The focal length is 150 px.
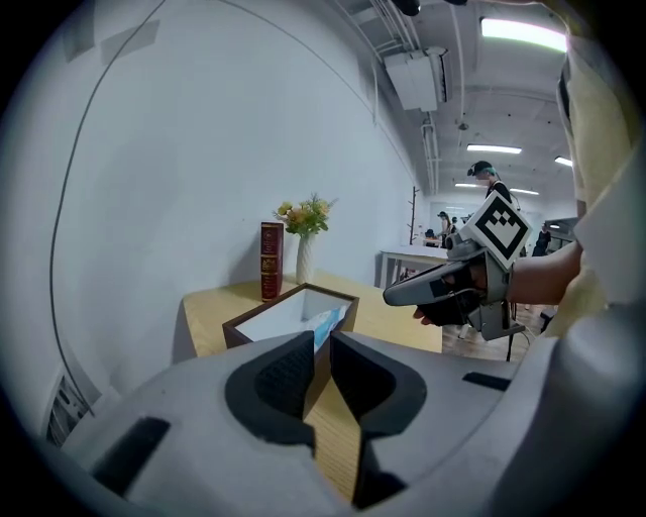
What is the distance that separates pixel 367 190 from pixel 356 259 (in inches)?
23.64

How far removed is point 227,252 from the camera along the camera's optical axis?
0.467 m

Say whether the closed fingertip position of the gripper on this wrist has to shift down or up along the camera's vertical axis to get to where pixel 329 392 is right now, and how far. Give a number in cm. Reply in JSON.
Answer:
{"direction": "down", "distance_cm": 14.1}

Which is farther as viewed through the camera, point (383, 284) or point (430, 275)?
point (383, 284)

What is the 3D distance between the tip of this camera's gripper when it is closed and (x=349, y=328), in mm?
165

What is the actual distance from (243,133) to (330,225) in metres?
0.619

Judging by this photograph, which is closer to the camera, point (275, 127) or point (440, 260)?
point (275, 127)

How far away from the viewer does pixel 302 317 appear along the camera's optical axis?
0.337m

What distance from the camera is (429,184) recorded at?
3813 millimetres

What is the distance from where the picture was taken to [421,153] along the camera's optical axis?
9.689ft

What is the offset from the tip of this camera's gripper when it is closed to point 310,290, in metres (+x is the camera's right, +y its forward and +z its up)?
(-0.033, 0.215, -0.015)

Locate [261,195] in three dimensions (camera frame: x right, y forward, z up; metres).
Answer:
(-0.226, 0.531, 0.240)

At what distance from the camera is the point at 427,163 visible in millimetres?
3088

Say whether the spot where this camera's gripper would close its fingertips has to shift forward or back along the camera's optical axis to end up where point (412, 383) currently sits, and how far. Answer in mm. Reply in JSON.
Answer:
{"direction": "back", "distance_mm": 63}

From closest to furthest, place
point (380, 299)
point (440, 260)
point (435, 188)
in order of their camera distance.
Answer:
1. point (380, 299)
2. point (440, 260)
3. point (435, 188)

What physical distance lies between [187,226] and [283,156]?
46.3cm

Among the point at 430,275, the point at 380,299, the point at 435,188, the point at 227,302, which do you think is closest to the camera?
the point at 430,275

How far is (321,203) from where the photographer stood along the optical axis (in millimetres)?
496

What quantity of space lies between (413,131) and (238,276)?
13.096 feet

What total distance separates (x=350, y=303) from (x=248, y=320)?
0.182m

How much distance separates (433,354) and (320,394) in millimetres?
191

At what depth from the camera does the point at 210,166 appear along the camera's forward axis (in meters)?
0.370

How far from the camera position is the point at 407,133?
242.7cm

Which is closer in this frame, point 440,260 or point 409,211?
point 440,260

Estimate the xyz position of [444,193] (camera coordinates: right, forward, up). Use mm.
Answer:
(3851, 3805, 2055)

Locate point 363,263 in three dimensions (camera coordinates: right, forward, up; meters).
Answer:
(0.370, 1.310, -0.038)

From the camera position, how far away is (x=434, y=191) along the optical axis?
12.733ft
